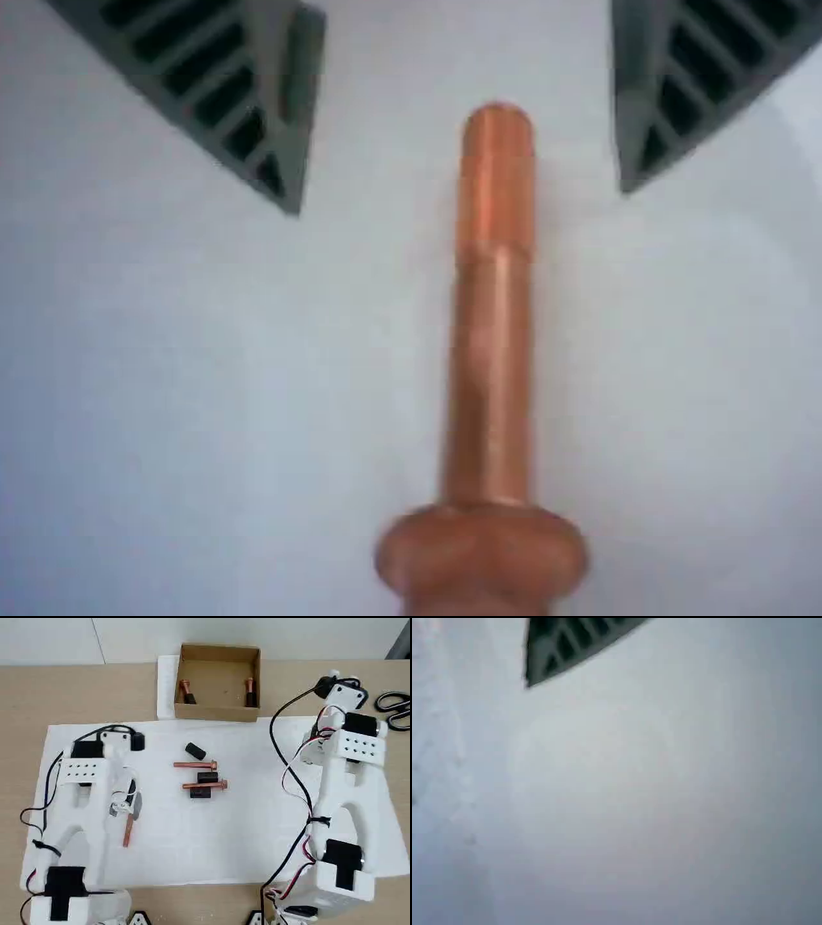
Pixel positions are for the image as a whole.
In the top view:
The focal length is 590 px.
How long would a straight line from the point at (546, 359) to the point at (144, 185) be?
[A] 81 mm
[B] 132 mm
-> B
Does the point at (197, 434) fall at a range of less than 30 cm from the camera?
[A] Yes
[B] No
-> A
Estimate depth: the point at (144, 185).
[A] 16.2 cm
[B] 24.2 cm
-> A
